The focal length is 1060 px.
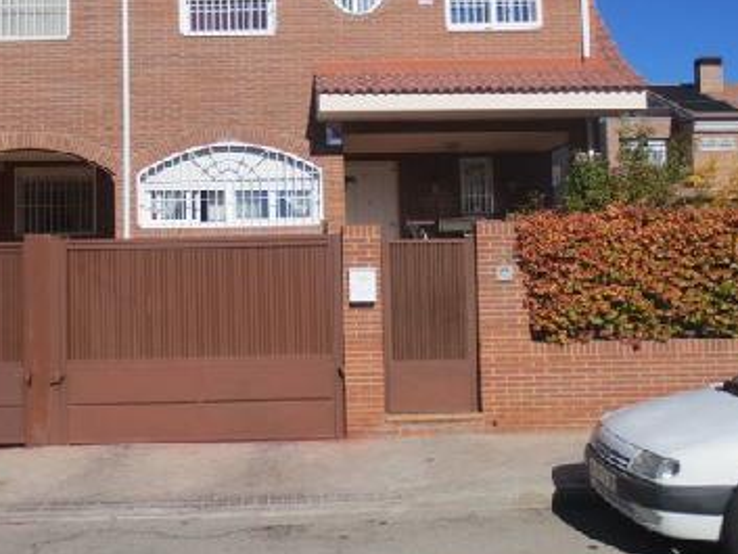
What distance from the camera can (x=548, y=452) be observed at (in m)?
9.78

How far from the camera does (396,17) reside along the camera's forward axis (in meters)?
14.7

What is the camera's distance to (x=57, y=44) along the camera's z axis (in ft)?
46.5

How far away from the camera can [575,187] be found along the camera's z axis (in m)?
14.2

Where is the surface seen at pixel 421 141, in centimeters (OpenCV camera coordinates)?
(74, -195, 1517)

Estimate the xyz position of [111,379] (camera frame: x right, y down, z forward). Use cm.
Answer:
(-250, 100, 1025)

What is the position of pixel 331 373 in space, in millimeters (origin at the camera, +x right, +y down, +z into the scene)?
(-375, 937, 10503)

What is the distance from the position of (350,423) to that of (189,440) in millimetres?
1577

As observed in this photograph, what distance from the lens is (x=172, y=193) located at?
46.9ft

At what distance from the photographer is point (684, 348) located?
11.0 meters

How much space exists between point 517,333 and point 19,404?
4.91 m

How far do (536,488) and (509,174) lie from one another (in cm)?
897

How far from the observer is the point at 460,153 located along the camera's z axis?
659 inches

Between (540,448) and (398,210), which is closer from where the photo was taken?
(540,448)

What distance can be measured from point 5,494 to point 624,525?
4807mm

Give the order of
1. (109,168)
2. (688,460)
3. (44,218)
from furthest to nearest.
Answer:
(44,218)
(109,168)
(688,460)

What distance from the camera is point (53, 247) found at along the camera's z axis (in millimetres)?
10210

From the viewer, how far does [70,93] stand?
14165 millimetres

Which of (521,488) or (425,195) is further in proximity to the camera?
(425,195)

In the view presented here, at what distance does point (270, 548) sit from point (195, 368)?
342 cm

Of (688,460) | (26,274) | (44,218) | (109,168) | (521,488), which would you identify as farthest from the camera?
(44,218)

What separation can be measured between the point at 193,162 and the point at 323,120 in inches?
73.6

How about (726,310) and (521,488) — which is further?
(726,310)
